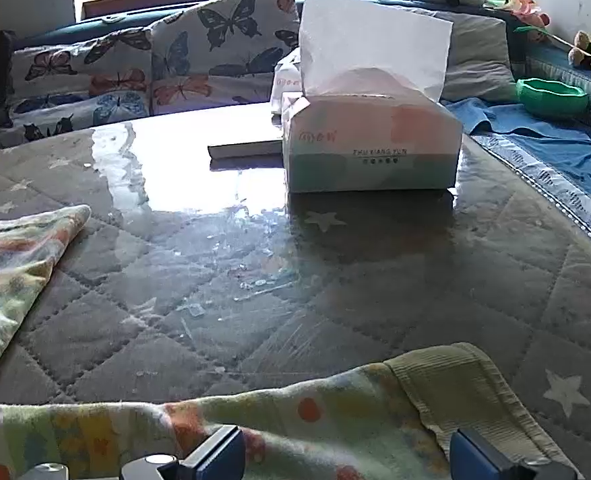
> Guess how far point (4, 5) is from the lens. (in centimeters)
169.6 cm.
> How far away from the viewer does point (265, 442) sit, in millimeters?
171 mm.
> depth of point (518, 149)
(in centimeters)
130.3 cm.
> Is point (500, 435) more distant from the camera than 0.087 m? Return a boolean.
True
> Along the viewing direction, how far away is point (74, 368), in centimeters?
21.5 cm.
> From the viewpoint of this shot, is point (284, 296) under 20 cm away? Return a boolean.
False
